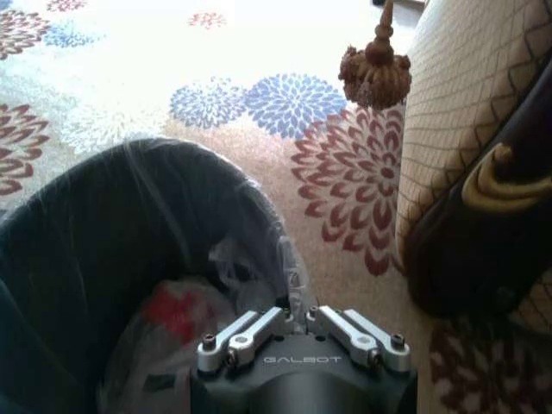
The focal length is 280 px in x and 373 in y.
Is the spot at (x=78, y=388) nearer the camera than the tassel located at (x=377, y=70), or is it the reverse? the spot at (x=78, y=388)
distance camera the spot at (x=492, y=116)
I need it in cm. roughly 37.6 cm
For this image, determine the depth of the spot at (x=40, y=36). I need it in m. roughly 1.291 m
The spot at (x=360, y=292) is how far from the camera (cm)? roughly 59.9 cm
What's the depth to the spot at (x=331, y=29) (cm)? roughly 144.1 cm
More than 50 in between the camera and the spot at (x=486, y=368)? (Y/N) N
